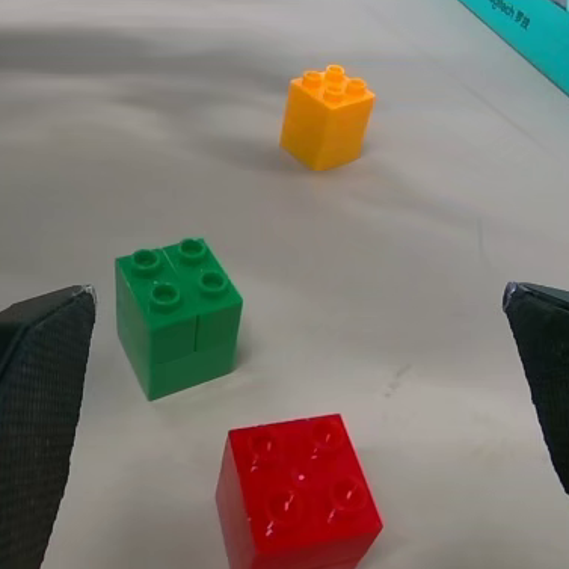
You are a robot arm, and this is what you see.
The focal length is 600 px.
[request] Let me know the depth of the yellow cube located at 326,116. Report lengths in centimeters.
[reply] Looks like 26 centimeters.
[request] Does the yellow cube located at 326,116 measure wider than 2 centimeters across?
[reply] yes
